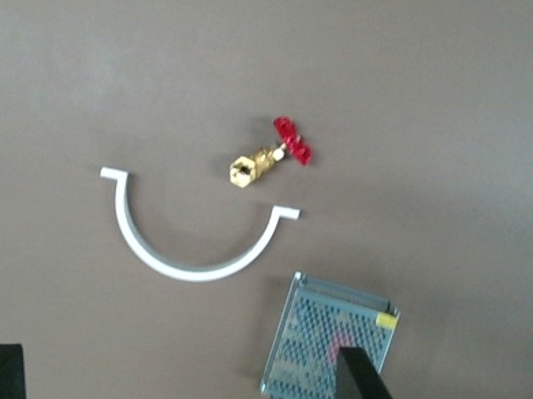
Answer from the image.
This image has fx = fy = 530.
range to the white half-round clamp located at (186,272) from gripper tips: 0.363 metres
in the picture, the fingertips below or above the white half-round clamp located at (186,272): below
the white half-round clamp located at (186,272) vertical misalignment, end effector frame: down by 0.066 metres
